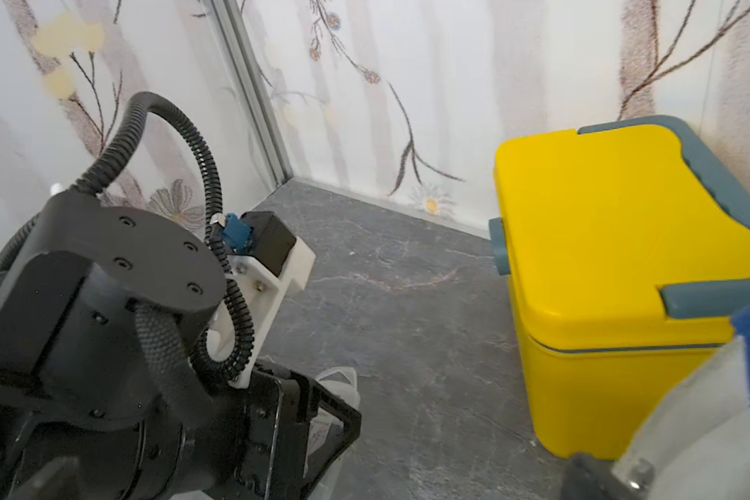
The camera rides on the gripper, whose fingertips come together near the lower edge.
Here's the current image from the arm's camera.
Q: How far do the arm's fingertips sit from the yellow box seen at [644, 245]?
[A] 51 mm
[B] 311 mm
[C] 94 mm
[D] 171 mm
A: B
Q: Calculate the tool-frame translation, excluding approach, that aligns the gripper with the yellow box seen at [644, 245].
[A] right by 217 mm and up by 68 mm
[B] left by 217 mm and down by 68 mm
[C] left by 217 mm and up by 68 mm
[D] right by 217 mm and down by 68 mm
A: D
